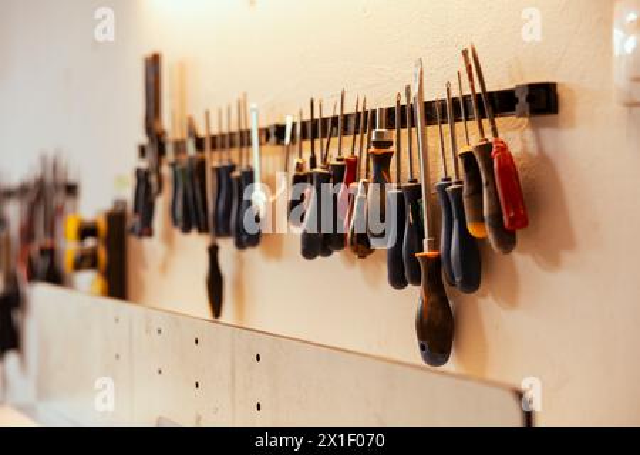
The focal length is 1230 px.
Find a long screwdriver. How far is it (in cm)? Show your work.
Pixel: (431, 262)
Edge pixels: (420, 60), (437, 364)
Size in pixels = √((437 − 420)² + (364 − 60)²) = 304 px
Real size ≈ 37.0 cm
Distance = focal length × real size ÷ size in pixels = 1230 × 37.0 ÷ 304 = 149.7 cm
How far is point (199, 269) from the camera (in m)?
2.03
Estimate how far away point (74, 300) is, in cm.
193.5
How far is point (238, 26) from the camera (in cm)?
191.0
